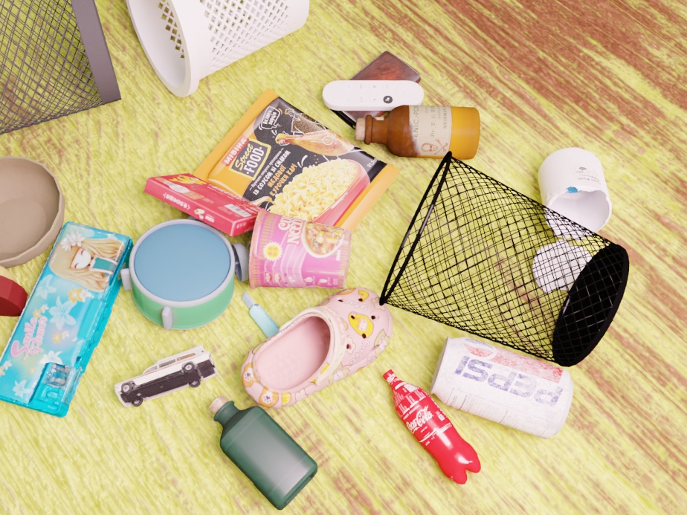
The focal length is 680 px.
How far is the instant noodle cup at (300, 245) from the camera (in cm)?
80.0
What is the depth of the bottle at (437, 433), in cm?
74.4
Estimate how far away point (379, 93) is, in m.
0.918
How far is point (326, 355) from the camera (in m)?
0.715
